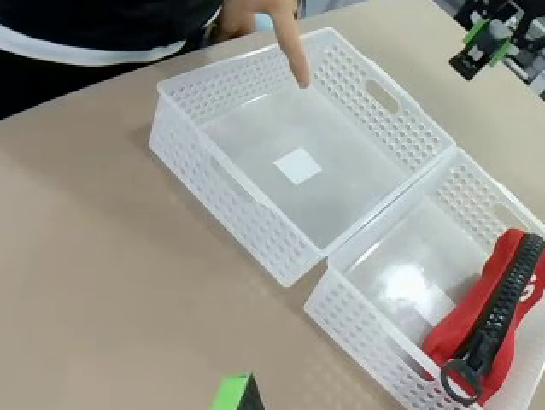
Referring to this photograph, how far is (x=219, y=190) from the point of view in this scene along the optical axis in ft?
1.79

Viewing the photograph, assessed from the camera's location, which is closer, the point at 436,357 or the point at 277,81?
the point at 436,357

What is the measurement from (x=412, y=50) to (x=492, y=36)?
1.015 ft

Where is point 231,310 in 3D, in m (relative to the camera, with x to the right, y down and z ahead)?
(-0.036, 0.088, 0.519)

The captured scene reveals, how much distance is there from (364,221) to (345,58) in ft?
0.88

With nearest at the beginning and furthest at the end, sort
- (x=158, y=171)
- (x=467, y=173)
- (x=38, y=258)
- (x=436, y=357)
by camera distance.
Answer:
(x=38, y=258)
(x=436, y=357)
(x=158, y=171)
(x=467, y=173)

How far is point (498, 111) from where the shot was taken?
94.9 cm

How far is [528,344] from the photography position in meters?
0.59

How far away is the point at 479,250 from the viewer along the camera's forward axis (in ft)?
2.31

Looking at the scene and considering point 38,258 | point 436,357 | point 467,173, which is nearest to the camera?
point 38,258

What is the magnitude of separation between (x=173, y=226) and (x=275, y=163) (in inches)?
5.88

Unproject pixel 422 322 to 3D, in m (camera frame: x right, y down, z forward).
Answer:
(0.147, 0.117, 0.595)

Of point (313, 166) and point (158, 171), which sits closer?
point (158, 171)

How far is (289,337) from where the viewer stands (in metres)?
0.53

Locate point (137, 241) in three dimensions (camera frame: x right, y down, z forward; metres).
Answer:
(-0.116, 0.031, 0.522)

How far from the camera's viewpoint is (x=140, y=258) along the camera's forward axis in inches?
20.26

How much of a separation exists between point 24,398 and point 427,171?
441mm

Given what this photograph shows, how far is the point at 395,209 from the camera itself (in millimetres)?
605

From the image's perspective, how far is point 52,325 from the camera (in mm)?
444

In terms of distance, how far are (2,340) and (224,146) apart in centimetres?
30.4

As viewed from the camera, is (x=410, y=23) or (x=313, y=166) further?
(x=410, y=23)

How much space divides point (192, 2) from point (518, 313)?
525mm

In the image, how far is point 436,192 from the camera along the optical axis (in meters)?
0.72
